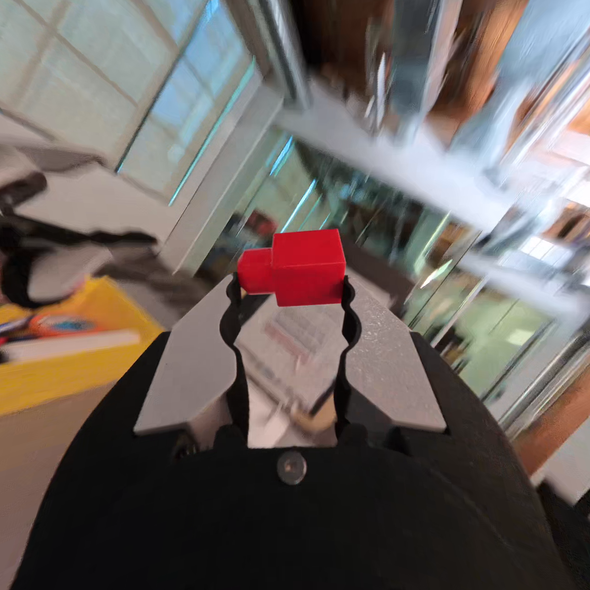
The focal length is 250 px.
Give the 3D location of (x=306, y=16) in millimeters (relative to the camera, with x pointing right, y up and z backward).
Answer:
(125, 3097, -2752)

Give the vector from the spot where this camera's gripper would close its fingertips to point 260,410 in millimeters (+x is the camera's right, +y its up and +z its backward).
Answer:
(-85, -304, -470)

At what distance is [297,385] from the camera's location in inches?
19.18

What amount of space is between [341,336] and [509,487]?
0.47m

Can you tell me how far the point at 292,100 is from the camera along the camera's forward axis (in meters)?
2.98

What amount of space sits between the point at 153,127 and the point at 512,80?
310.7 cm

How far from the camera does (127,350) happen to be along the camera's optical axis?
411 millimetres

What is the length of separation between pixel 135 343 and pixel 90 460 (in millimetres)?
481

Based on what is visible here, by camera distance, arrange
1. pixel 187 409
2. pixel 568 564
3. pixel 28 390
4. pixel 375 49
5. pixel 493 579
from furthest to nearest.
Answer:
1. pixel 375 49
2. pixel 568 564
3. pixel 28 390
4. pixel 187 409
5. pixel 493 579

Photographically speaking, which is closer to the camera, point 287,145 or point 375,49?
point 375,49

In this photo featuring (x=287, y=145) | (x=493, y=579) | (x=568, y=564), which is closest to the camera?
(x=493, y=579)

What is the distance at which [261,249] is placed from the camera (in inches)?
5.65

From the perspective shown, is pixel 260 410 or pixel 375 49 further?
pixel 375 49

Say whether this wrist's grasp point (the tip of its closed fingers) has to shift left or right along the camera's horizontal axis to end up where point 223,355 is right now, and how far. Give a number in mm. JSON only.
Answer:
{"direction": "left", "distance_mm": 22}

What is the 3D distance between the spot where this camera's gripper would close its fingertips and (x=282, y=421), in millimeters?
595

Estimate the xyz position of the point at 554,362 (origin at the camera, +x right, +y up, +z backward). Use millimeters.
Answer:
(3741, -972, -3568)

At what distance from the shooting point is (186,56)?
249.1 centimetres

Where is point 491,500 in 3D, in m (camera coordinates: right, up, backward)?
(0.039, -0.040, -0.049)

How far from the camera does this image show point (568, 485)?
10.705ft

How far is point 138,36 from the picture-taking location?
2.15 m

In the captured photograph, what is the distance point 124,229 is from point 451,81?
12.661ft

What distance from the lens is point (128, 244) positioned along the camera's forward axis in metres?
0.17

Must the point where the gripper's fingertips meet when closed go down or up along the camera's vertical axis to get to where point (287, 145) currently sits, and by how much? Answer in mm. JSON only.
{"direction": "up", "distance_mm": 2599}

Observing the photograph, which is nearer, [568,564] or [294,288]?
[294,288]

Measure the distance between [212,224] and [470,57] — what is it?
3266 millimetres

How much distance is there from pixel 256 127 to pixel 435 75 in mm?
2086

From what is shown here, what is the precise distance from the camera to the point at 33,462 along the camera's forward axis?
11.52 inches
